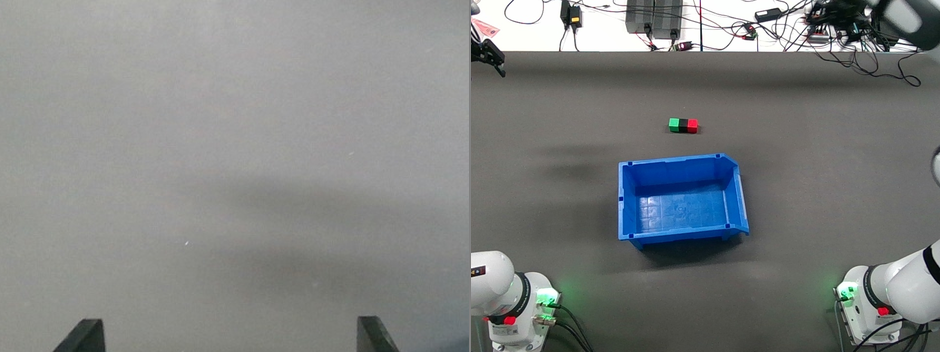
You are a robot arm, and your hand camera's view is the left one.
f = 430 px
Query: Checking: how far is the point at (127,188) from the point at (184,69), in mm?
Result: 145 millimetres
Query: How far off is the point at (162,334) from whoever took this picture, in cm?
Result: 53 centimetres
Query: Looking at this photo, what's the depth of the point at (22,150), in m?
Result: 0.48 metres
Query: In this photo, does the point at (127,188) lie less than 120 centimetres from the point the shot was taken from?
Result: yep
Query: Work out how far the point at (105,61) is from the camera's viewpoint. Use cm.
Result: 46 centimetres
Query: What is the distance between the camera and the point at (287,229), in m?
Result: 0.49 metres
